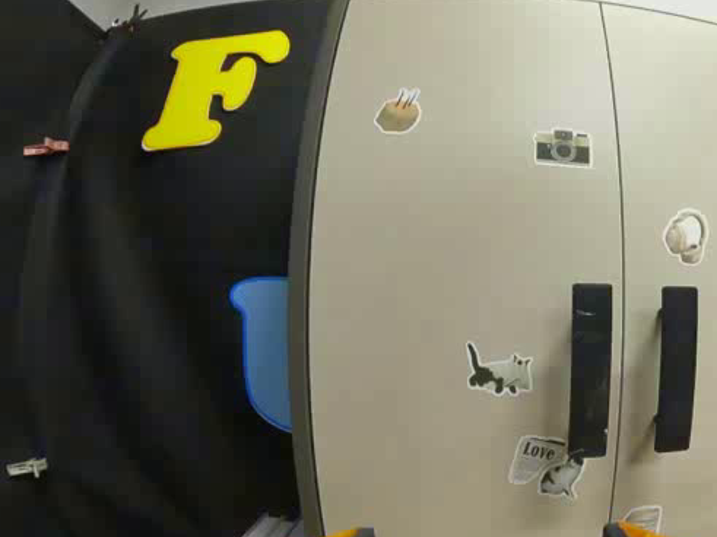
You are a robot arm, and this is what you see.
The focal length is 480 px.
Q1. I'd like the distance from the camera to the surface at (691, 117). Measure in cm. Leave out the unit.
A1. 32.8

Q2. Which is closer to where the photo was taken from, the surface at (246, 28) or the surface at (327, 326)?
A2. surface at (327, 326)

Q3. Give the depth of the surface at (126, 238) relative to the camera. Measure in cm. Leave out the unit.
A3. 86.0

